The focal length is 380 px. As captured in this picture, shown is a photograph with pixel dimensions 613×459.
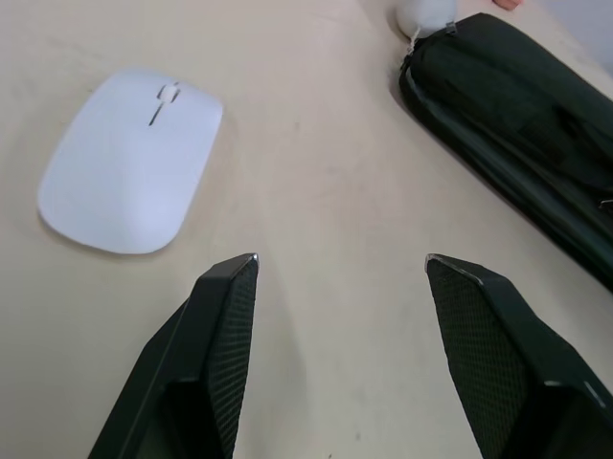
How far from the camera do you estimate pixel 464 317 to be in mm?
77

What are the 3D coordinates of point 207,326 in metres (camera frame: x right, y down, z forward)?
(-0.017, 0.017, 0.064)

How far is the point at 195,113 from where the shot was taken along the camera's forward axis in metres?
0.178

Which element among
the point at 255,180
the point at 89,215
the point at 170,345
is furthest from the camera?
the point at 255,180

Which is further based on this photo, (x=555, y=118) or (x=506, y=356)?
(x=555, y=118)

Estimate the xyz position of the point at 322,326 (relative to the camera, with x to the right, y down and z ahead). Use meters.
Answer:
(0.006, 0.041, 0.158)

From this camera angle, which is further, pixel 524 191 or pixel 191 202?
pixel 524 191

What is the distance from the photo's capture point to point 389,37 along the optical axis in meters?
0.359

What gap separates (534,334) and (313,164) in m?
0.165

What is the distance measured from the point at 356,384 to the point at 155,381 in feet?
0.362

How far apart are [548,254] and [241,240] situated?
244mm

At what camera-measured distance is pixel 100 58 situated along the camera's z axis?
0.635 ft

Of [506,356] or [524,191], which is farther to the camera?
[524,191]

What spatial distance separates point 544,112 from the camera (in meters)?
0.300

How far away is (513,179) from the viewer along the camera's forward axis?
28.5 cm

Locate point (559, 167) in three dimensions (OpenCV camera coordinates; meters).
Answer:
(0.191, -0.046, 0.282)

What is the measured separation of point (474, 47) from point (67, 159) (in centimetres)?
32.3

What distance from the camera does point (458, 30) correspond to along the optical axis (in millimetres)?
337

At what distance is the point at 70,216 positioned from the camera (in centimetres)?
13.5

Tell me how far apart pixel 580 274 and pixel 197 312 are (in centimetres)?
32.3

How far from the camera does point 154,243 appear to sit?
14.5 centimetres

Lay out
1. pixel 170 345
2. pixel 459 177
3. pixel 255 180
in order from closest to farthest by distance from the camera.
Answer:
1. pixel 170 345
2. pixel 255 180
3. pixel 459 177

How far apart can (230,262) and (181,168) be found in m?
0.087
